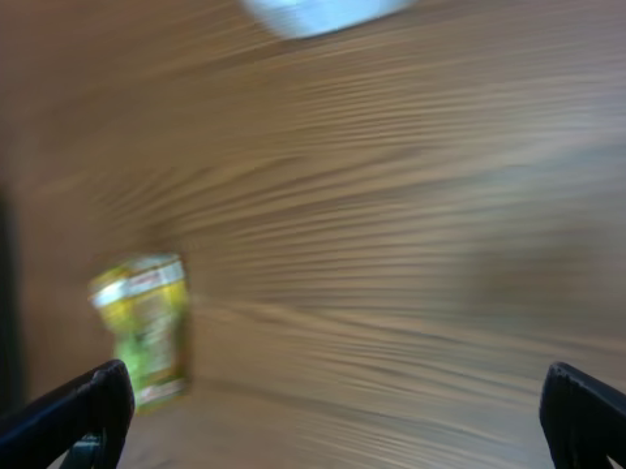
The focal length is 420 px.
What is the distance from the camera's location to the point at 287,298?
0.344 metres

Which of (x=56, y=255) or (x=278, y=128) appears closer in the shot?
(x=278, y=128)

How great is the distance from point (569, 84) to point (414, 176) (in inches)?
4.20

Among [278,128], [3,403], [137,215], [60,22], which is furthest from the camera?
[3,403]

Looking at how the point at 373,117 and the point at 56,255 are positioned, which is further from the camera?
the point at 56,255

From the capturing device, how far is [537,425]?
0.256 m

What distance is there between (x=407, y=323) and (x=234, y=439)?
199 mm

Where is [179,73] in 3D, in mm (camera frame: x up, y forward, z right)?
(148, 392, -122)

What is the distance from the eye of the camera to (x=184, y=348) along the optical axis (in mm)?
403

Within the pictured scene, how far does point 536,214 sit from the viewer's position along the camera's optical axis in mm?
252

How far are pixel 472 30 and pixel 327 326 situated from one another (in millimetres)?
230

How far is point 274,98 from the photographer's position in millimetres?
342

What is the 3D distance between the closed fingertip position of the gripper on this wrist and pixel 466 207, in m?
0.208

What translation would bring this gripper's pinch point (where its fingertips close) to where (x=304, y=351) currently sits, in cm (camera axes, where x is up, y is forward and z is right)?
(-5.8, 24.3, -1.1)

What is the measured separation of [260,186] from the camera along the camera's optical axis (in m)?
0.352

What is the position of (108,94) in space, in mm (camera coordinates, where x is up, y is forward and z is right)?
(144, 441, -209)

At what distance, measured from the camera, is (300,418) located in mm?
343

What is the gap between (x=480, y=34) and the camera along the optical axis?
0.263 meters

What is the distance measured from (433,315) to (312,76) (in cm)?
20.0

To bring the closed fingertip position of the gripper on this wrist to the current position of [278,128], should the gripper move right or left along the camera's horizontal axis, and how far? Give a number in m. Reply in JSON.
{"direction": "left", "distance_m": 0.032}

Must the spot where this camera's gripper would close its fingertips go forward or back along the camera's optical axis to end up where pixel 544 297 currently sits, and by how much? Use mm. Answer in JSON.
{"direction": "forward", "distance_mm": 156}

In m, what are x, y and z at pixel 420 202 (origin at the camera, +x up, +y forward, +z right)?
(0.022, 0.287, 0.074)

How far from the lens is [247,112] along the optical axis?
1.168 feet

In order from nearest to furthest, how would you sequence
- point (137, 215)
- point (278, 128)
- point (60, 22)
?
1. point (278, 128)
2. point (137, 215)
3. point (60, 22)

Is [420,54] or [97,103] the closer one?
[420,54]

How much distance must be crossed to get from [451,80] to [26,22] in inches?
20.09

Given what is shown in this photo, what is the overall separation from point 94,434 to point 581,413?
0.096 m
